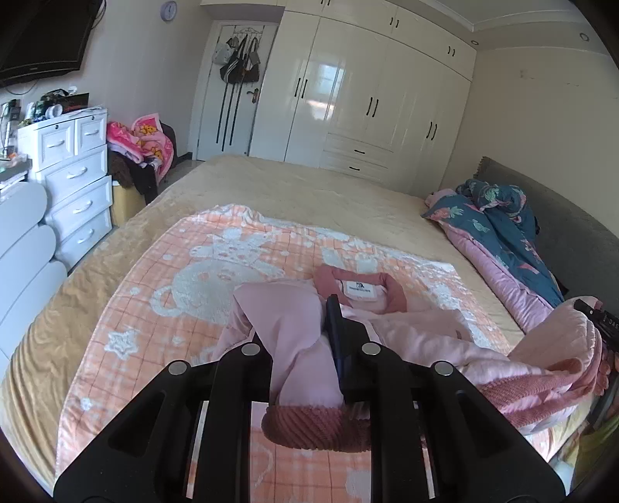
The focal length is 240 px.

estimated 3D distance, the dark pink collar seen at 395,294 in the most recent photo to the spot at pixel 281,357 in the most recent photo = 53 cm
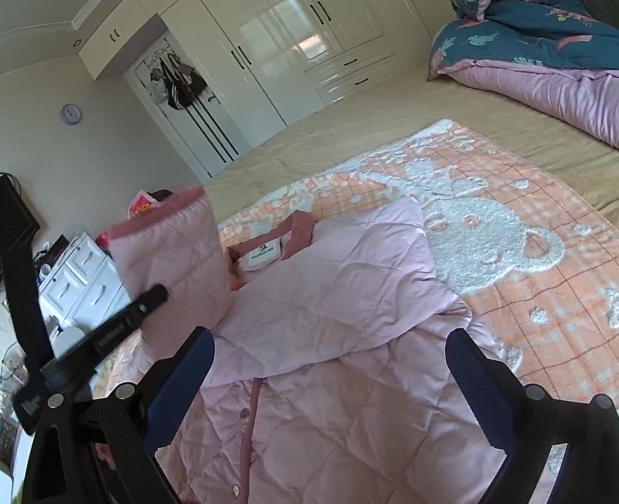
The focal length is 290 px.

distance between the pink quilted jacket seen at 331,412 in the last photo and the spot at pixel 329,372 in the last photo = 5 cm
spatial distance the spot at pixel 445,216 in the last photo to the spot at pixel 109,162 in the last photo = 280 cm
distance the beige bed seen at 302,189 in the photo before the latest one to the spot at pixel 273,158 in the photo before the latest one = 155 cm
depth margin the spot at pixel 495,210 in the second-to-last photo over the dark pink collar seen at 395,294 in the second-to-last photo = 56 cm
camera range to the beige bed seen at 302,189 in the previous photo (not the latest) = 119 cm
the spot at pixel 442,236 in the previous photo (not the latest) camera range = 118 cm
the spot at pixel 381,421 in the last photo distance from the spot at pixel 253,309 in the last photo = 23 cm
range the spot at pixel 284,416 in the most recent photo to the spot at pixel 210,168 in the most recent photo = 353 cm
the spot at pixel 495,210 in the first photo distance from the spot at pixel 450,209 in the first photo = 32 cm
